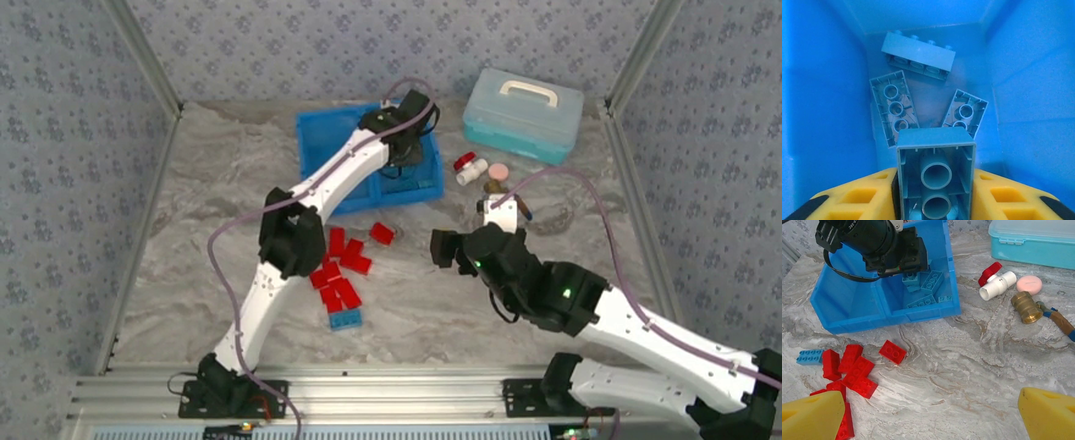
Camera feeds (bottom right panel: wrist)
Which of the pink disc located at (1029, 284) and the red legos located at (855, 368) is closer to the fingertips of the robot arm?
The red legos
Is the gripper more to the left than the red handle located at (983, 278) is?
Yes
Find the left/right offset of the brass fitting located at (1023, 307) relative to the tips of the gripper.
179 mm to the right
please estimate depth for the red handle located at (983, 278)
Around 402 mm
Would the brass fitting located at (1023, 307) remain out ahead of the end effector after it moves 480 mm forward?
No
